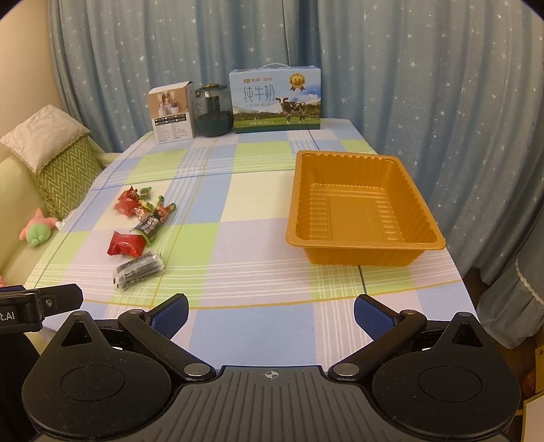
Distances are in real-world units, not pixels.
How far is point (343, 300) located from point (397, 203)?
23.4cm

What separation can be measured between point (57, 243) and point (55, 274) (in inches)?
4.36

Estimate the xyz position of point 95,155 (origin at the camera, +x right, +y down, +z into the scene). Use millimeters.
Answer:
(-1063, -480, 1229)

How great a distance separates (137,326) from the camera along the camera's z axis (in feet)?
0.245

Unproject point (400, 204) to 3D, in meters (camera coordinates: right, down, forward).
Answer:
(0.237, -0.056, 0.425)

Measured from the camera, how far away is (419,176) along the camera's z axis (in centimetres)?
95.3

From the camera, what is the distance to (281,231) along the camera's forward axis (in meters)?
0.425

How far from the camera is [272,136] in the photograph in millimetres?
739

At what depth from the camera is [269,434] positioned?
0.123 feet

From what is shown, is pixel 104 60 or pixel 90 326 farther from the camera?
pixel 104 60

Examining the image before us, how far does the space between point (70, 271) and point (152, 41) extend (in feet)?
3.614

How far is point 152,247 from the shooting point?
411 mm

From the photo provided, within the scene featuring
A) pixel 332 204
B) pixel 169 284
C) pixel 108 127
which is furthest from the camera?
pixel 108 127

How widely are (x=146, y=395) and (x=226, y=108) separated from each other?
82.5 centimetres

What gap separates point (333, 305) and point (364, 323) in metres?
0.207

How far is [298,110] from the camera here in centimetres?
73.1

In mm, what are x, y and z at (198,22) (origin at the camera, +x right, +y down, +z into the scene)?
(-300, -886, 760)

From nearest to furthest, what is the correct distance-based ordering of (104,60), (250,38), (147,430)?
(147,430) → (250,38) → (104,60)

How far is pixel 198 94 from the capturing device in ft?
2.246

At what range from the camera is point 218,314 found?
1.028 ft

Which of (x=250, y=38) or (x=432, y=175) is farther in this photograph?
(x=432, y=175)

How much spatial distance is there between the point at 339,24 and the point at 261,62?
0.325 meters

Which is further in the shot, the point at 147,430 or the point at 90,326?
the point at 90,326
